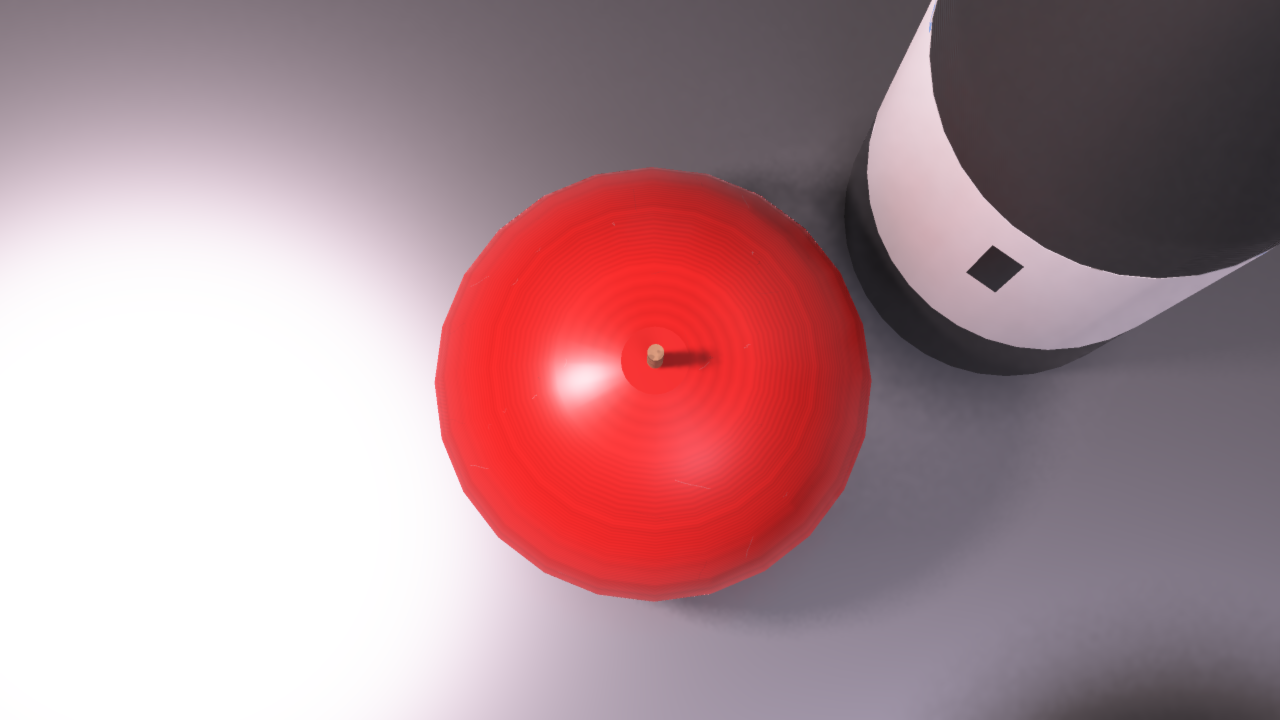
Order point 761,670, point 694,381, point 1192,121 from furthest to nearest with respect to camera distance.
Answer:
point 761,670 → point 694,381 → point 1192,121

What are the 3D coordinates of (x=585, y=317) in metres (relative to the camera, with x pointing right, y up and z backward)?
(-0.008, 0.007, -0.329)

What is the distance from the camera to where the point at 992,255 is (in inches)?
11.85

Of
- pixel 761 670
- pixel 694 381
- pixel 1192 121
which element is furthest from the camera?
pixel 761 670

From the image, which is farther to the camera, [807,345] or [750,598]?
[750,598]

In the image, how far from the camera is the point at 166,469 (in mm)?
392

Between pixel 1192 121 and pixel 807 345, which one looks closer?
pixel 1192 121

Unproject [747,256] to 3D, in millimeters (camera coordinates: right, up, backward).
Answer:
(17, 16, -335)

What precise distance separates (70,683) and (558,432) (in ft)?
0.389

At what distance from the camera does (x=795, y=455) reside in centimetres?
33.4

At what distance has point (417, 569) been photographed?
390 mm

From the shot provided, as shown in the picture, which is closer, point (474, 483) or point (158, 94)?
point (474, 483)

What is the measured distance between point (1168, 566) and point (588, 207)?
133mm

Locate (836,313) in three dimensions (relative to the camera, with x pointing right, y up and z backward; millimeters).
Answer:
(32, 8, -342)

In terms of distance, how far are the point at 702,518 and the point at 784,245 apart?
0.046 m

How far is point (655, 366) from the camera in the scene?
0.324 metres

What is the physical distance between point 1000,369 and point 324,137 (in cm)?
13.3

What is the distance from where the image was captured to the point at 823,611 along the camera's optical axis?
1.278 feet

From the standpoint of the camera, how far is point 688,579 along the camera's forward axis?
34.2 centimetres

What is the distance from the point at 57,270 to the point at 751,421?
14.6cm

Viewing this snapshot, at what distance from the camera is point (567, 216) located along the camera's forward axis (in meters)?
0.341

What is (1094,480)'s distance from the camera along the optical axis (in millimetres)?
393

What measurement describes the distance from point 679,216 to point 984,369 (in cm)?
8.1
